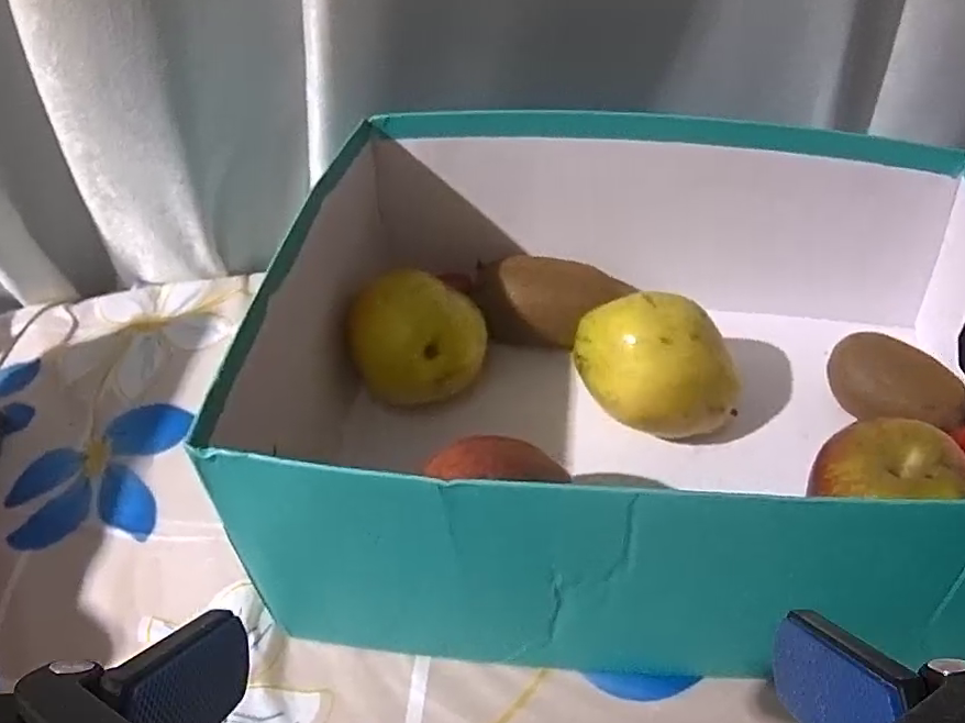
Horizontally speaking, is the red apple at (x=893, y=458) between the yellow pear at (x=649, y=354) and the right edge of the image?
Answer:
Yes.
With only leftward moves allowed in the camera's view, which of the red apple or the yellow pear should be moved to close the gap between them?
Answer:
The red apple.
